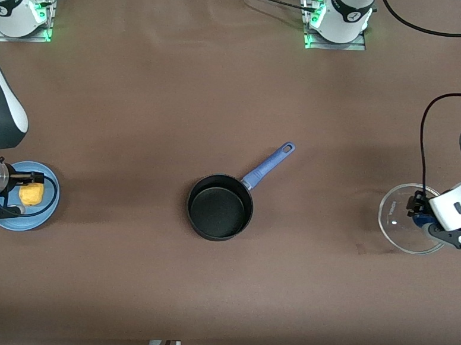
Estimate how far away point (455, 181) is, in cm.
110.3
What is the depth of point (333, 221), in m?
1.061
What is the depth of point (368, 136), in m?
1.147
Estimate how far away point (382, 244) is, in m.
1.041
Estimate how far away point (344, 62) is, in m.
1.227
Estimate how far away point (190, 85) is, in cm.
120.3
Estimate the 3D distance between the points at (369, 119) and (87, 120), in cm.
84.5
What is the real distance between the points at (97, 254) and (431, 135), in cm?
103.1
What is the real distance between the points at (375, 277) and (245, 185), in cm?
41.6
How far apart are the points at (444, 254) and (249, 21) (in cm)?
89.4
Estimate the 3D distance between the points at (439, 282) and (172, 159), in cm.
78.0
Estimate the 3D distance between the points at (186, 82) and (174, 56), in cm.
9.4
